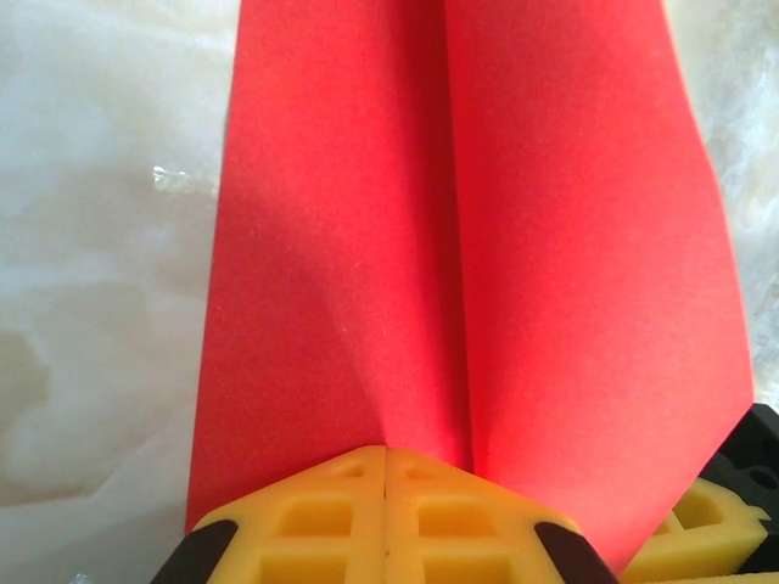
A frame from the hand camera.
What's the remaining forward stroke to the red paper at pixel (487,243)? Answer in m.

0.017 m

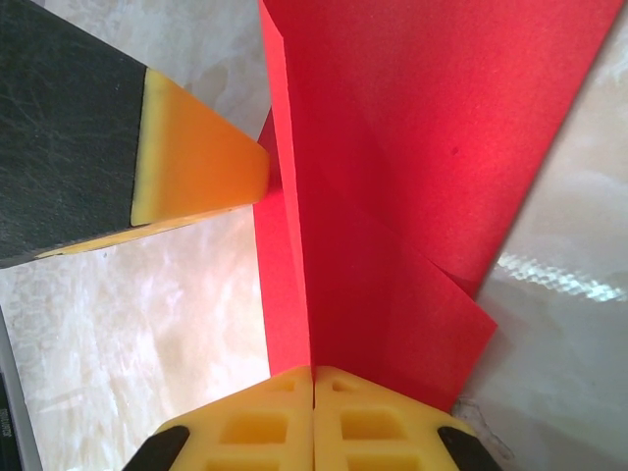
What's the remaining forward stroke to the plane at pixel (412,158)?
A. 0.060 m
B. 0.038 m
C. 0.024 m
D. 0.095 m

C

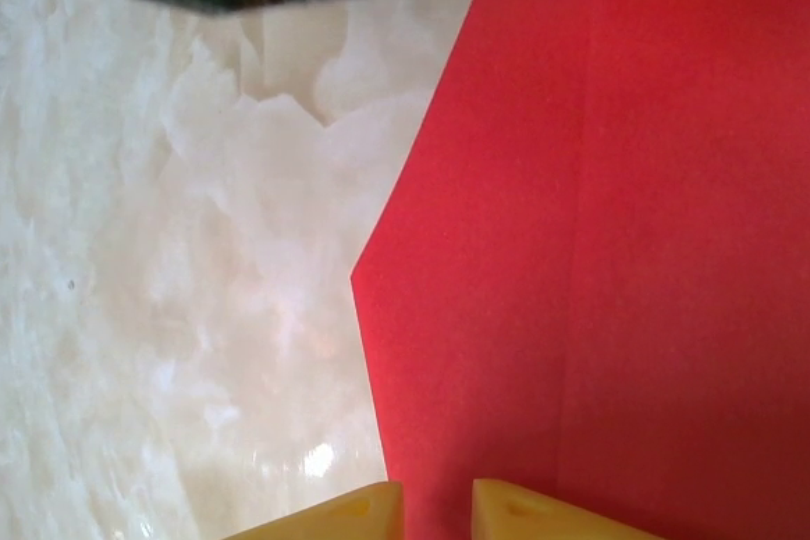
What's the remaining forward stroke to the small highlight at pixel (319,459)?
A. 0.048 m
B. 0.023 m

B

